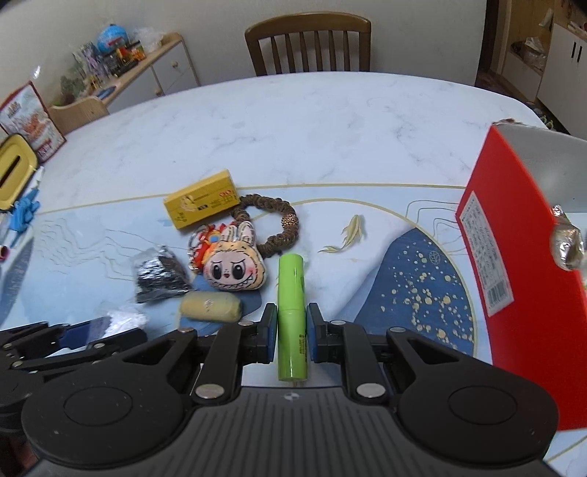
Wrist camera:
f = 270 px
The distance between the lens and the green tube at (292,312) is 13.7 cm.
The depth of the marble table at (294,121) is 34.4 cm.
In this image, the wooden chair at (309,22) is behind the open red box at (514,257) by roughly 58.3 cm.
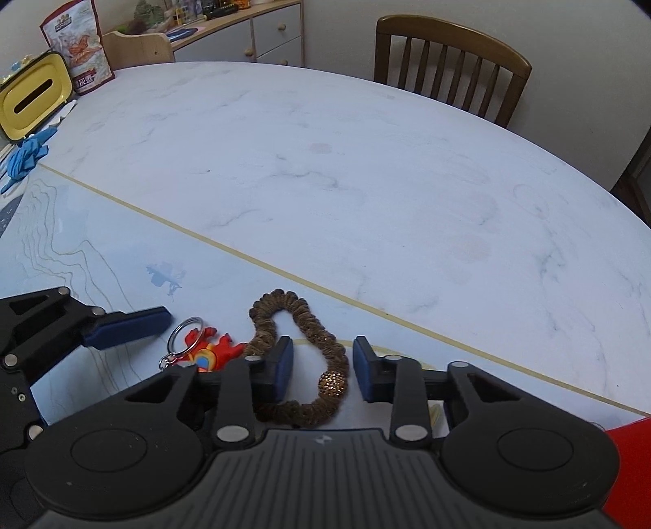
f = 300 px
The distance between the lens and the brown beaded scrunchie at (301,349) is 16.7 cm.
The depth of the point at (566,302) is 18.1 cm.
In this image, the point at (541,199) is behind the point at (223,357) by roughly 8.8 cm.
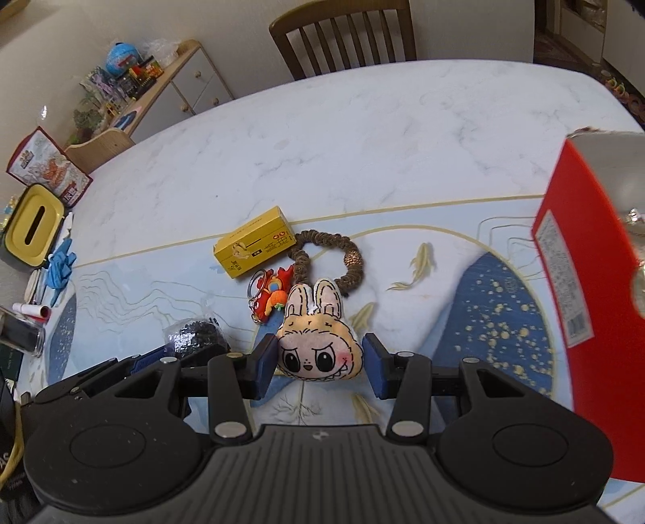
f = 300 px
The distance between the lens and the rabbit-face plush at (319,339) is 13.3 cm.
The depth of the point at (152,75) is 71.9 cm.
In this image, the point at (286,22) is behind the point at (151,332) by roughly 39.9 cm.
